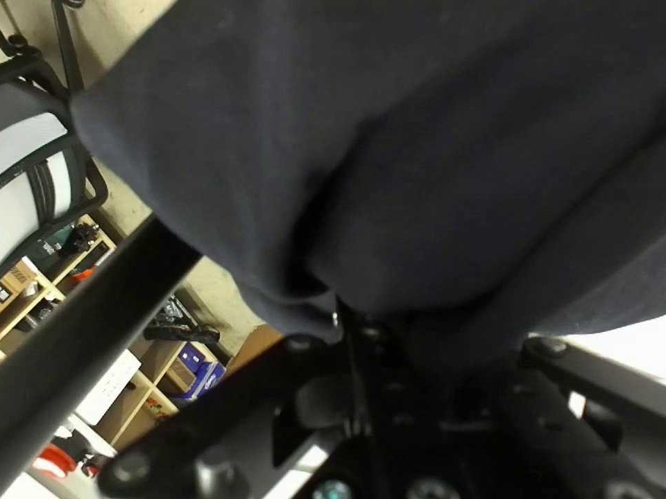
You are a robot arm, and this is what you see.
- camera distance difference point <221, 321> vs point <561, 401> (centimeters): 300.1
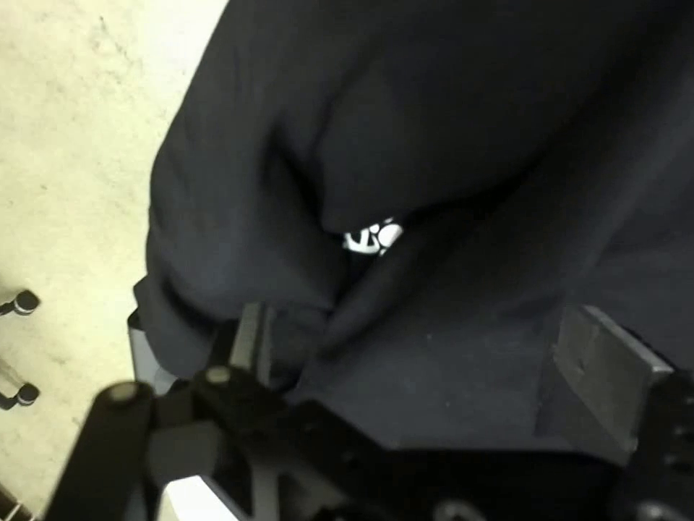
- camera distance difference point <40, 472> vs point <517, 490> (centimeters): 210.3
